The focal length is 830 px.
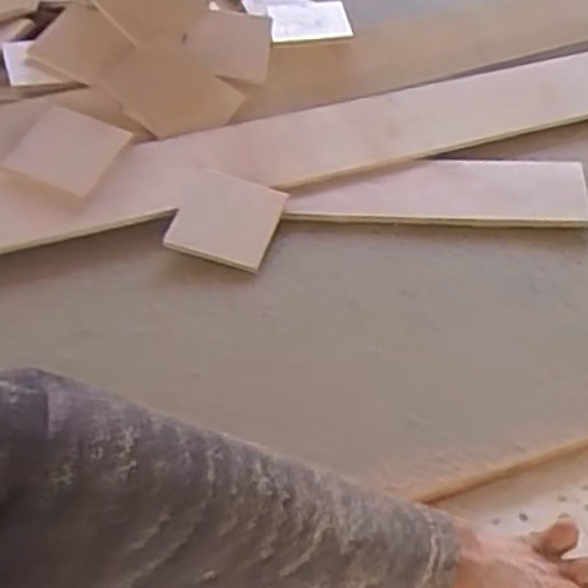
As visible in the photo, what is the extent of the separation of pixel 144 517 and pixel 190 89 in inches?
25.78

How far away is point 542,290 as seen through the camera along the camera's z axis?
31.20 inches

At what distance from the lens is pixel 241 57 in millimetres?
956

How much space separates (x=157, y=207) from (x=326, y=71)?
0.291 m

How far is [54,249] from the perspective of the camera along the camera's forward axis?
2.797 feet

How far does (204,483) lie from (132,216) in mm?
499

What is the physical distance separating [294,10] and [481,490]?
0.672 m

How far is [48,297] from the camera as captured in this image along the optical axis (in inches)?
32.32

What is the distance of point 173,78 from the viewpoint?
0.946m

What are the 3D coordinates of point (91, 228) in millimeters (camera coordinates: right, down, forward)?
(-203, -67, 855)

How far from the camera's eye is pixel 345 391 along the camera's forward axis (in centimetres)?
73.7

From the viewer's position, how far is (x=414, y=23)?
0.992 metres

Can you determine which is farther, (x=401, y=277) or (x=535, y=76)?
(x=535, y=76)

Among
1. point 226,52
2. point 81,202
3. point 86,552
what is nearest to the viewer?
point 86,552

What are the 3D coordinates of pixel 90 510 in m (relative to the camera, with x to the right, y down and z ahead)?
(-0.088, 0.094, 0.376)

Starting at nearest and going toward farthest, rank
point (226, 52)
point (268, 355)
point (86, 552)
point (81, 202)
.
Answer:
1. point (86, 552)
2. point (268, 355)
3. point (81, 202)
4. point (226, 52)

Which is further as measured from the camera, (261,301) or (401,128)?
(401,128)

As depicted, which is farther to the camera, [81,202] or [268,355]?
[81,202]

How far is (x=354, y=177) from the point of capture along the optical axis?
0.896 meters

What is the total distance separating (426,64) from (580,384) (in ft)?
1.543

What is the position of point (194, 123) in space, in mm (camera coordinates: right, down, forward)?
(-113, -195, 952)

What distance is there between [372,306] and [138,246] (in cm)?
24.4

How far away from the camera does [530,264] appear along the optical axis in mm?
812
